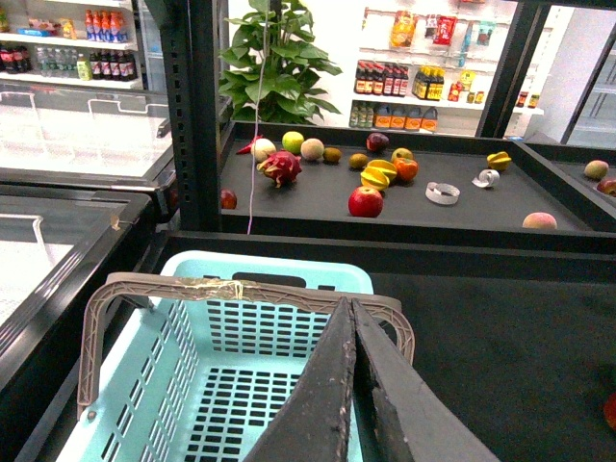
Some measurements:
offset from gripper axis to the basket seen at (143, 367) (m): left 0.192, down 0.270
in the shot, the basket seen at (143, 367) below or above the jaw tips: below
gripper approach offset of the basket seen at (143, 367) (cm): 21.6
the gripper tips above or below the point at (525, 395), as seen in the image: above
